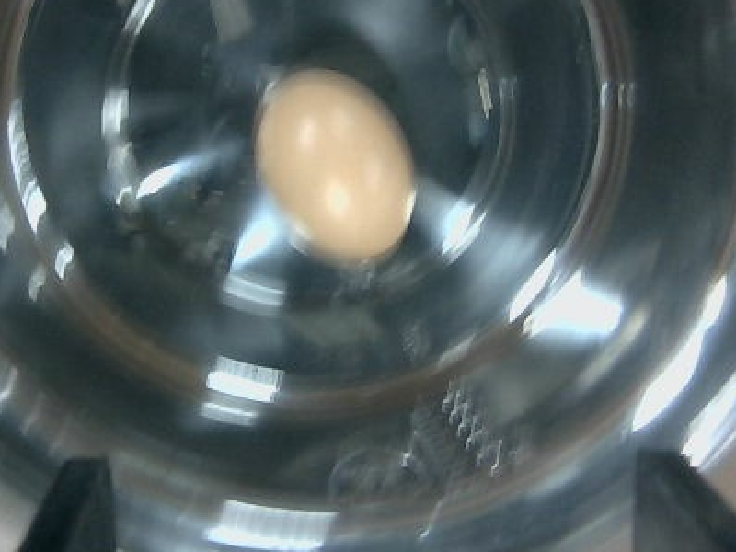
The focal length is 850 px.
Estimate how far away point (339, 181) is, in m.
0.241
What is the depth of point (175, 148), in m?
0.270
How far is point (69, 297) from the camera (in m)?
0.248
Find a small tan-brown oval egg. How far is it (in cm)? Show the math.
Location: (335, 164)
Edge pixels: (279, 202), (398, 126)
Apparent span = √((398 - 279)² + (202 - 126)²) = 141 px
Actual span ≈ 4.1 cm
Depth = focal length · actual span / apparent span = 850 · 4.1 / 141 = 24.7 cm
